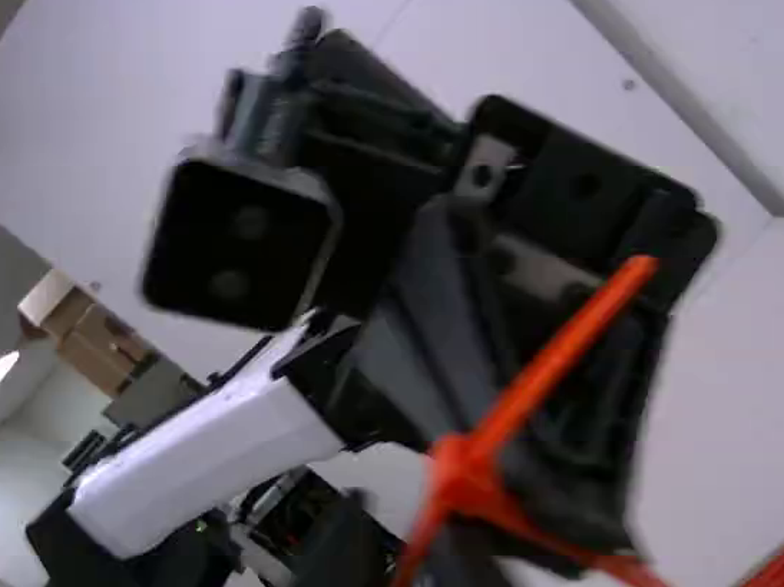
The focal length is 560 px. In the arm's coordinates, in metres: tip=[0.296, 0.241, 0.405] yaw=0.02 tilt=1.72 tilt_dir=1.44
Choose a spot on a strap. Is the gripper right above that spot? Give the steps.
Strap: at (510, 411)
Going straight down, the gripper lands: below the image
Offset right in the image ≈ 0.026 m
Offset up in the image ≈ -0.001 m
Image right, in the arm's axes = (cos(yaw), sin(yaw)) = (cos(0.02), sin(0.02)) = (1.000, 0.020)
Image up, in the arm's axes = (-sin(yaw), cos(yaw)) = (-0.020, 1.000)
Move = offset right · image right + offset up · image up = 0.026 · (1.000, 0.020) + (-0.001) · (-0.020, 1.000) = (0.026, 0.000) m
New position = tip + move = (0.296, 0.241) + (0.026, 0.000) = (0.322, 0.241) m
Distance to move = √(0.026² + 0.000²) = 0.026 m
Lined up (within 0.02 m)? 0.026 ≥ 0.02, so no
